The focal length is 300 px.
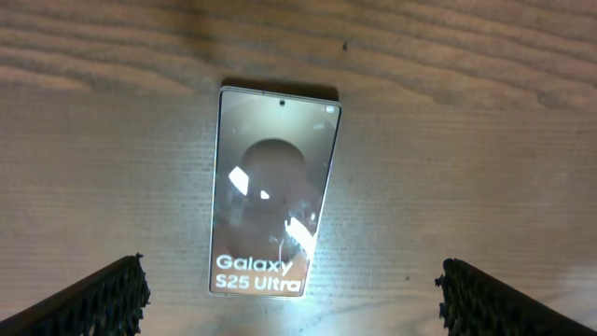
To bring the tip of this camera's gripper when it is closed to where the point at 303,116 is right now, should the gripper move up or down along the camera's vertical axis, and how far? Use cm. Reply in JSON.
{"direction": "up", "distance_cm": 6.8}

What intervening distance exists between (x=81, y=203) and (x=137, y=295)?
15.7 cm

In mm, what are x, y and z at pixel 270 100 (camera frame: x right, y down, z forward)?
(-19, -42, 189)

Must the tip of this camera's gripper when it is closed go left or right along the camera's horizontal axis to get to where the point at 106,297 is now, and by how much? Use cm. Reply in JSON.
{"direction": "left", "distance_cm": 4.8}

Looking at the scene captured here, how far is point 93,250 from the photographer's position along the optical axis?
0.222m

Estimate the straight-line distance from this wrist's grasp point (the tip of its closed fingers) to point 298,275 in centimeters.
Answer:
15.6

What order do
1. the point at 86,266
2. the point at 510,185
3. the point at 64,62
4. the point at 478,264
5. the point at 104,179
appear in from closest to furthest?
1. the point at 64,62
2. the point at 104,179
3. the point at 86,266
4. the point at 510,185
5. the point at 478,264

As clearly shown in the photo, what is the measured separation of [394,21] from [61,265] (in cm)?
29.1

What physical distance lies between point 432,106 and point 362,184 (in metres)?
0.074

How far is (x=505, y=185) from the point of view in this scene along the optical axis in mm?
246

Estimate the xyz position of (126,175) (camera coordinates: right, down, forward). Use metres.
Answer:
(-0.118, 0.005, 0.205)

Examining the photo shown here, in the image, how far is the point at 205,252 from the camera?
0.235 meters

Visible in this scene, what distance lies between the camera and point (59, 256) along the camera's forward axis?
0.220 meters

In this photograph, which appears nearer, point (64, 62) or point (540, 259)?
point (64, 62)

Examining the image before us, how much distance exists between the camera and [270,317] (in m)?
0.268

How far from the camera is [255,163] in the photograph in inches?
8.00

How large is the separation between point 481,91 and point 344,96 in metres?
0.100

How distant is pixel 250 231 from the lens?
0.223 m

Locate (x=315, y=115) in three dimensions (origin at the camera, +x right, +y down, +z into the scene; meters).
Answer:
(0.010, -0.035, 0.197)

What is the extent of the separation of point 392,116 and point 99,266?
0.244 meters

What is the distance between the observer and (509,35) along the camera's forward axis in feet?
0.659

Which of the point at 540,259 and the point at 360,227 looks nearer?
the point at 360,227

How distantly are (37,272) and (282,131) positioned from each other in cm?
21.1

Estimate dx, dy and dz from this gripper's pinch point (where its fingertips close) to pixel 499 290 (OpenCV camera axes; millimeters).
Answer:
(48, -5, -24)

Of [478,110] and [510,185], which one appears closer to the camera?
[478,110]

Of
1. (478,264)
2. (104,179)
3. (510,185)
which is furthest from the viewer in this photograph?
(478,264)

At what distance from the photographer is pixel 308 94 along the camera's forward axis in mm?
200
